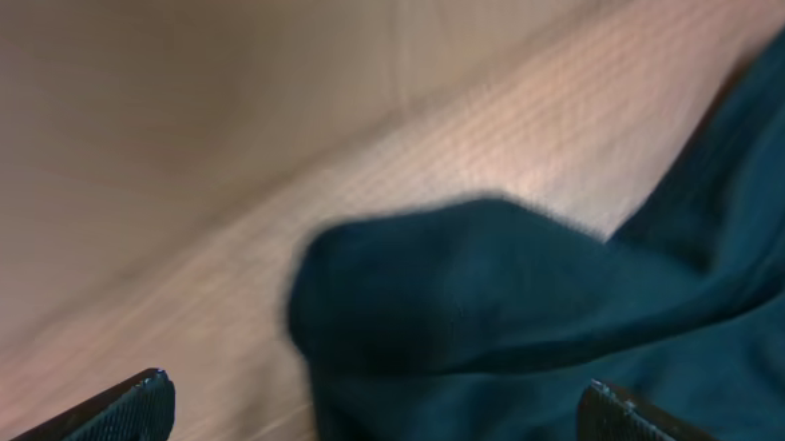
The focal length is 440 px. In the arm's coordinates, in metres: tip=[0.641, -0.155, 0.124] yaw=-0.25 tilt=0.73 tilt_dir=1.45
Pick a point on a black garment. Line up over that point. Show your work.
Black garment: at (467, 308)
Going straight down, the gripper lands at: (402, 374)
Error right in the picture ≈ 0.032 m
Error up in the picture ≈ 0.032 m
Picture right, in the arm's axes = (cos(yaw), sin(yaw)) = (cos(-0.25), sin(-0.25)) = (0.969, -0.247)
Picture up, in the arm's axes = (-sin(yaw), cos(yaw)) = (0.247, 0.969)
Move = error right × picture right + error up × picture up = 0.032 × (0.969, -0.247) + 0.032 × (0.247, 0.969) = (0.039, 0.023) m
Target = tip + move = (0.641, -0.155) + (0.039, 0.023) = (0.680, -0.132) m
Distance to move = √(0.039² + 0.023²) = 0.045 m
Lined up before moving (within 0.02 m)? 0.045 ≥ 0.02, so no
